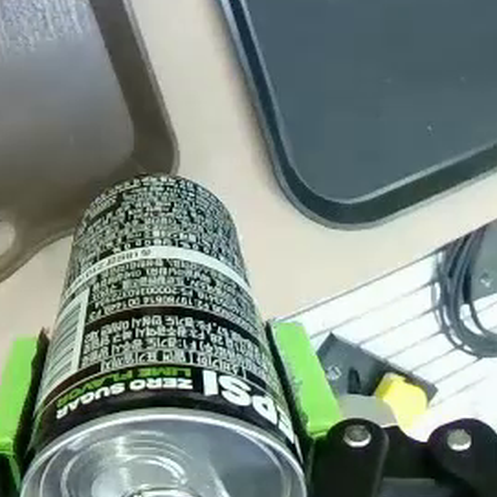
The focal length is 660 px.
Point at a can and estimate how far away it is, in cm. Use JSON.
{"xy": [167, 470], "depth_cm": 9.7}
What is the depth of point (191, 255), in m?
0.140
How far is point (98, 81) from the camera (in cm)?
35.8
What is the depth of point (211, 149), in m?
0.382
